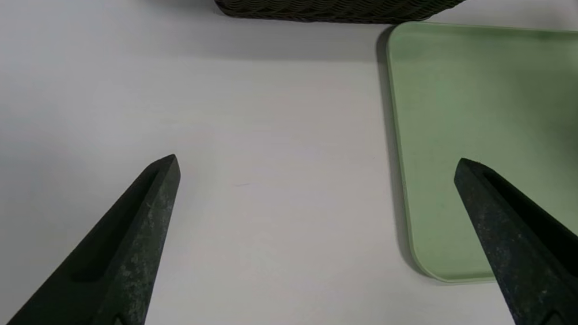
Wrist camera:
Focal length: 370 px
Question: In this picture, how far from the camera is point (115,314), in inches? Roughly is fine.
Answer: around 3 in

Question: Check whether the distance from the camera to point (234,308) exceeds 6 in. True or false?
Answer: true

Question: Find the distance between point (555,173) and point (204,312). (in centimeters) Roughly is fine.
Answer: around 37 cm

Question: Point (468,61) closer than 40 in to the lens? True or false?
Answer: true

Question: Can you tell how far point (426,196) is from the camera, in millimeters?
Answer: around 352 mm

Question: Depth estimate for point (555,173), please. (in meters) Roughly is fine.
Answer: around 0.38 m

